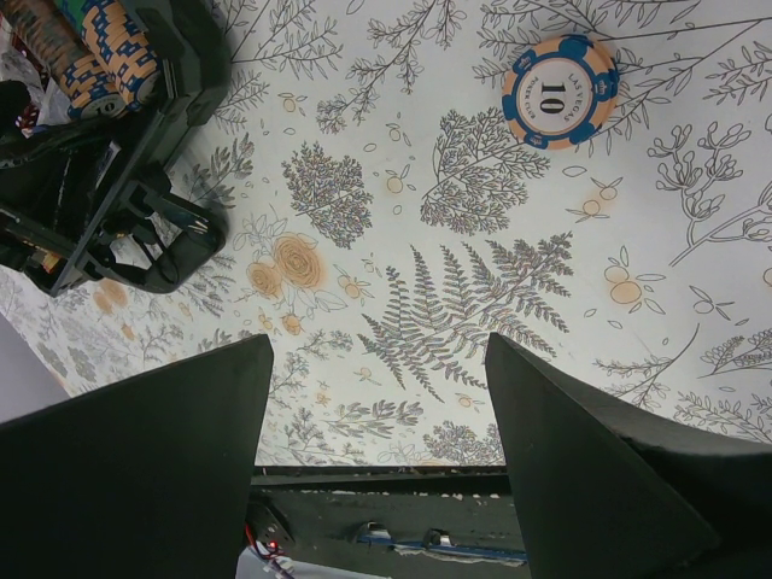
Q: How far forward is the loose chip seen at (562, 91), measured from the fingertips along where the gripper points (centimetres)? A rough figure will do.
A: 9 cm.
Q: What is the lateral distance, with direction, from the gripper tips to the loose chip seen at (562, 91) (centimetres)? A rough figure will do.
A: Right 7 cm.
